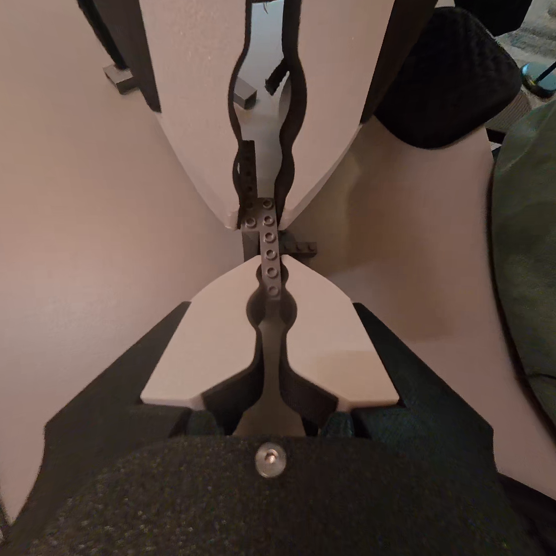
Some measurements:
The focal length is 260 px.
Of the pair the surface at (x=69, y=393) and the surface at (x=110, y=258), the one farther out is the surface at (x=110, y=258).
The straight-line distance between the surface at (x=123, y=157) and the surface at (x=339, y=342) is 19.0 cm.
Taking depth into account, the surface at (x=69, y=393) and the surface at (x=110, y=258) are 7.6 cm apart.
The camera sees the surface at (x=397, y=373) at a depth of 7.1 cm.
Seen from the camera, the surface at (x=432, y=87) lies at a depth of 23.2 cm.
Along the camera's viewing axis, the surface at (x=339, y=342) is 7.9 cm out.
